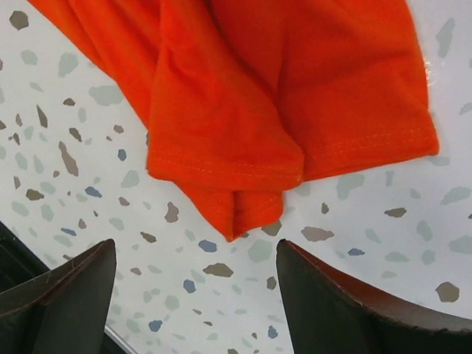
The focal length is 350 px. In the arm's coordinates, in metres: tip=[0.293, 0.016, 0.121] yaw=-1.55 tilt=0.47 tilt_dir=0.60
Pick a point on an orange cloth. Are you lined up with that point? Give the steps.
Orange cloth: pixel (263, 91)
Spot straight below the gripper: (232, 174)
Offset right in the picture: about 0.014 m
Offset up in the picture: about 0.051 m
Picture right, in the arm's axes = (cos(yaw), sin(yaw)) = (cos(-1.55), sin(-1.55)) = (0.021, -1.000)
Picture up, in the arm's axes = (-sin(yaw), cos(yaw)) = (1.000, 0.021)
Move = offset right * picture right + offset up * picture up = 0.014 * (0.021, -1.000) + 0.051 * (1.000, 0.021) = (0.051, -0.013) m
Goal = tip + move = (0.293, 0.016) + (0.051, -0.013) = (0.344, 0.003) m
Distance to move = sqrt(0.051^2 + (-0.013)^2) = 0.053 m
Lined up (within 0.02 m)? 0.053 >= 0.02, so no
